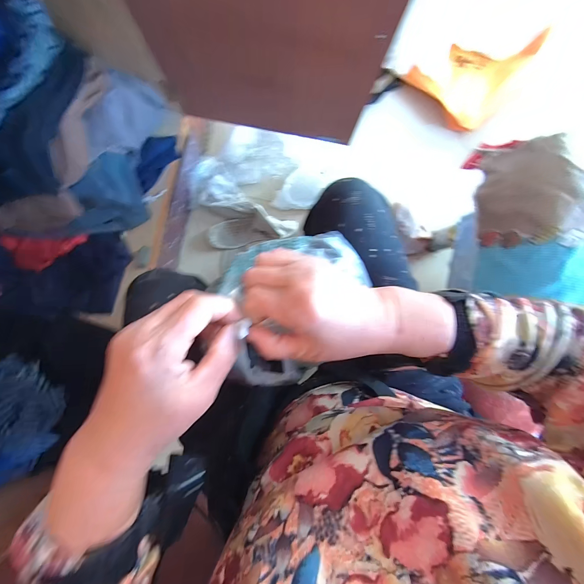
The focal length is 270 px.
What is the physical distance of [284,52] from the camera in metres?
0.479

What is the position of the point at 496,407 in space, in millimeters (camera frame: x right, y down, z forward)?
(307, 172, 407)

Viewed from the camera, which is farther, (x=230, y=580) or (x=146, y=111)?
(x=146, y=111)

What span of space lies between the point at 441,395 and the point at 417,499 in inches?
8.53

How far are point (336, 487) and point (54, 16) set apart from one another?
2.483 ft

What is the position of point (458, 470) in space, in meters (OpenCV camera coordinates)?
(0.122, 0.130, 0.199)

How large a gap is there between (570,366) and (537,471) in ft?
0.319

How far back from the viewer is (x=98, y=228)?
0.598 metres

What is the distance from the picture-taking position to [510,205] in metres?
0.429

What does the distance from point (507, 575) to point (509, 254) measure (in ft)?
1.405

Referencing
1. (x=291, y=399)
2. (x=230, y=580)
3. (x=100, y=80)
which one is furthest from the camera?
(x=100, y=80)

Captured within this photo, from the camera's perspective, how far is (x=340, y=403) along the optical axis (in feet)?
1.114

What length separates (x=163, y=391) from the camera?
0.161 metres

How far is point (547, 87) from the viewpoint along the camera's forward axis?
96.1cm

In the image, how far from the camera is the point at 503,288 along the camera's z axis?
0.441m

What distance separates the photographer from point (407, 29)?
74.0cm

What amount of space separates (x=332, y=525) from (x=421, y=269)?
70.3cm

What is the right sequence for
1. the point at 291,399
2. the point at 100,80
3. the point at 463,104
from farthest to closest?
the point at 463,104 → the point at 100,80 → the point at 291,399

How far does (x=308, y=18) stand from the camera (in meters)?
0.450

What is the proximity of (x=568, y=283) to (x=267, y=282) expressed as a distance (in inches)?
17.78

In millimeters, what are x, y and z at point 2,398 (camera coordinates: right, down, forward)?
(-549, 202, 515)

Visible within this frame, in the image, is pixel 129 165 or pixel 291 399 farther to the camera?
pixel 129 165

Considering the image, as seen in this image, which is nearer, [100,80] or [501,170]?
[501,170]
